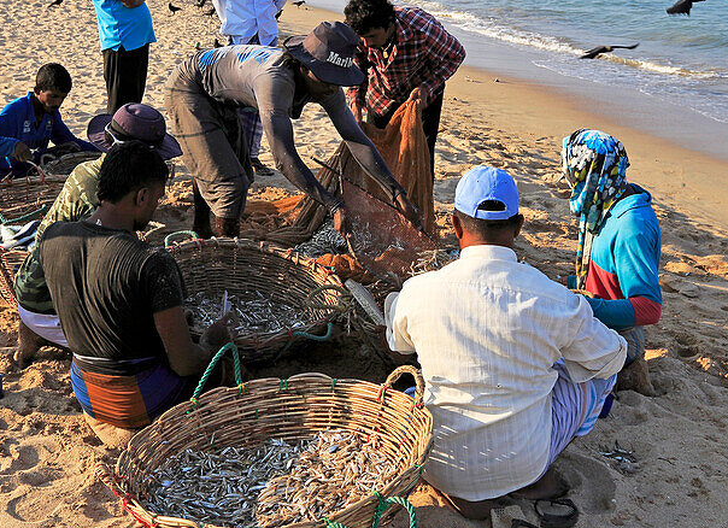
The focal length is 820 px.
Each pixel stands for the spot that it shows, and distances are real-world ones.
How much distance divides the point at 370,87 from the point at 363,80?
4.16ft

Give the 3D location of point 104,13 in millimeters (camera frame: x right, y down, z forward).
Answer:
(-1726, -1663, 5341)

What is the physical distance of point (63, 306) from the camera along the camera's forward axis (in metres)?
2.97

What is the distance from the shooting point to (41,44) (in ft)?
37.3

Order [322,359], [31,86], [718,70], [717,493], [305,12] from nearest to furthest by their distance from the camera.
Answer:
[717,493] → [322,359] → [31,86] → [718,70] → [305,12]

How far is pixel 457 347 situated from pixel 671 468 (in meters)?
1.25

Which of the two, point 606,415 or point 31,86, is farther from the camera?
point 31,86

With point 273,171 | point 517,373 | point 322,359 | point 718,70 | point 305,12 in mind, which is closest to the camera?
point 517,373

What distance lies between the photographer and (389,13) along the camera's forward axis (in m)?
4.40

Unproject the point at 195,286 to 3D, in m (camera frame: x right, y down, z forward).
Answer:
(-0.86, 0.11, 4.15)

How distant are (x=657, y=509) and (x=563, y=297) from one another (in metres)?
1.04

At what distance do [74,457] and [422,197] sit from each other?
8.00ft

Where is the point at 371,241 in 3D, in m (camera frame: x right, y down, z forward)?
(0.04, -0.13, 4.52)

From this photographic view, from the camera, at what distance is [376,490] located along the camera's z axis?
240cm

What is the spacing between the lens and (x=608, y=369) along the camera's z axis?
9.35 ft

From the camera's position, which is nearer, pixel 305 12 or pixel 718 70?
pixel 718 70

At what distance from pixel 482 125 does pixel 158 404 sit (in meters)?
6.50

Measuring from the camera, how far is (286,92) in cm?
365

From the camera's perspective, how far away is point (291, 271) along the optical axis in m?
4.11

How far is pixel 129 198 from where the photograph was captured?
2.86 metres

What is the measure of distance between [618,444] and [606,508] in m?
0.43

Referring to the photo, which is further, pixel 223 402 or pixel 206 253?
pixel 206 253

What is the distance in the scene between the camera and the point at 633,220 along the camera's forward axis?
3.29 meters
